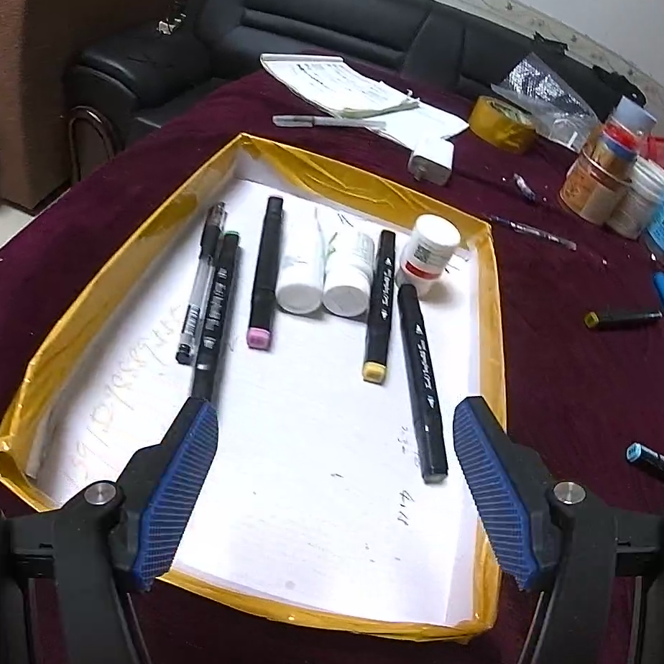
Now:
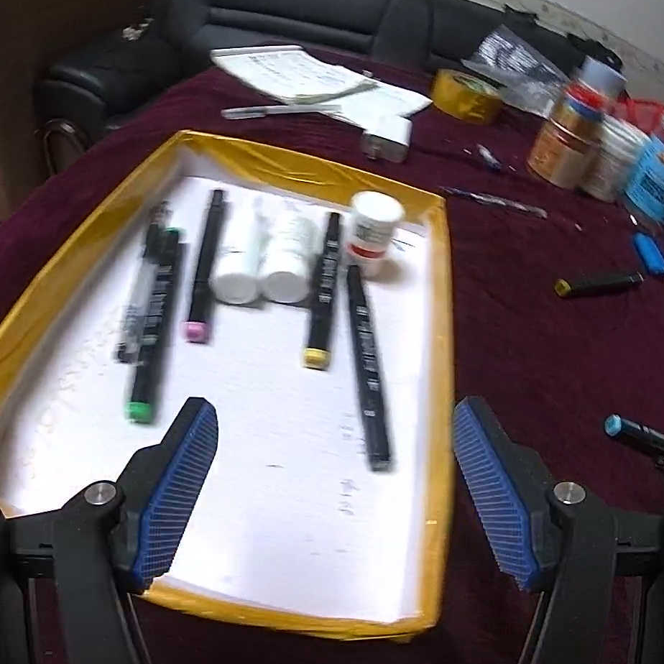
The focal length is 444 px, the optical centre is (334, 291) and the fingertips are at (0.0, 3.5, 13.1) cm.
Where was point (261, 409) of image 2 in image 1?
[322, 419]
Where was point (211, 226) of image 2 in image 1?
[270, 233]
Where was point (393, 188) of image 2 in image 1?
[446, 212]
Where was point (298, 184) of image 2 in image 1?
[353, 199]
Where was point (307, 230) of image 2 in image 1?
[368, 246]
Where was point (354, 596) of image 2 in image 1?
[413, 601]
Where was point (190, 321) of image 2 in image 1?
[254, 327]
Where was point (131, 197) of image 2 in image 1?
[189, 196]
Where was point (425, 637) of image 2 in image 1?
[479, 639]
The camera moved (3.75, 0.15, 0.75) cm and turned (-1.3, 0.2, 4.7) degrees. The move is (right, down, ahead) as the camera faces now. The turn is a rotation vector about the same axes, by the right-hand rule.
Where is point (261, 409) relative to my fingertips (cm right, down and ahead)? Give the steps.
Same point in image 1: (322, 419)
Lens distortion: small
With the camera's turn undone = (322, 419) rotated by (1.3, -0.2, -4.7) degrees = (331, 409)
Disparity in x = 331 - 261 = 70 px
Pixels from centre = 331 - 334 = -3 px
Depth = (focal length * move right - pixels from centre * move ahead) / disparity = (444 * 3.75 - (-3) * 0.75) / 70 = (1665 - (-2.25)) / 70 = 1667.25 / 70 = 23.8 cm
Right of the camera ≈ -4.0 cm
Down from the camera ≈ 6.6 cm
From the fingertips = (right, down, depth) - fingertips = (-4.0, 6.6, 23.8) - (0.0, 3.5, 13.1) = (-4.0, 3.1, 10.7) cm
Would closing now pinch that exact spot? no
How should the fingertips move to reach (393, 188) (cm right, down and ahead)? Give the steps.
Same point in image 1: (446, 212)
Lens distortion: small
With the camera's turn undone = (446, 212) rotated by (1.3, -0.2, -4.7) degrees = (438, 193)
Disparity in x = 438 - 393 = 45 px
Pixels from centre = 438 - 334 = 104 px
Depth = (focal length * move right - pixels from centre * move ahead) / disparity = (444 * 3.75 - 104 * 0.75) / 45 = (1665 - 78) / 45 = 1587 / 45 = 35.3 cm
Right of the camera ≈ 4.8 cm
Down from the camera ≈ -8.3 cm
From the fingertips = (right, down, depth) - fingertips = (4.8, -8.3, 35.3) - (0.0, 3.5, 13.1) = (4.8, -11.8, 22.2) cm
Would closing now pinch that exact spot? no
